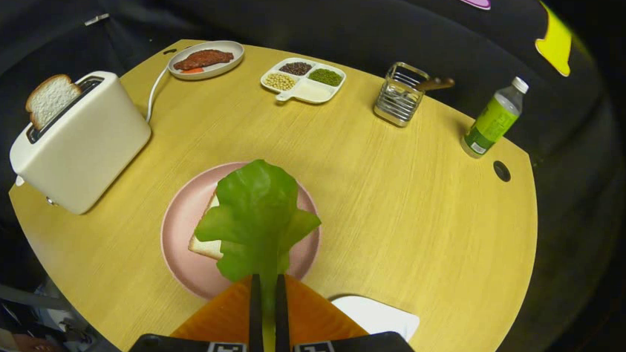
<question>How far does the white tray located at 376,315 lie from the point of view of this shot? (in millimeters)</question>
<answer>249 millimeters</answer>
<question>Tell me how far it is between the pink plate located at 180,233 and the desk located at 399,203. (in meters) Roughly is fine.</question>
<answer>0.31 meters</answer>
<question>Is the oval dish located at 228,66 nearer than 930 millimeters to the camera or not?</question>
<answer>Yes</answer>
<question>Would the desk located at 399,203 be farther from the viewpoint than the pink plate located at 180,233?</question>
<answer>Yes</answer>
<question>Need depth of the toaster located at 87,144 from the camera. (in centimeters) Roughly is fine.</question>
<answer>23 centimeters</answer>
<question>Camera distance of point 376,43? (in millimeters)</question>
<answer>521 millimeters</answer>
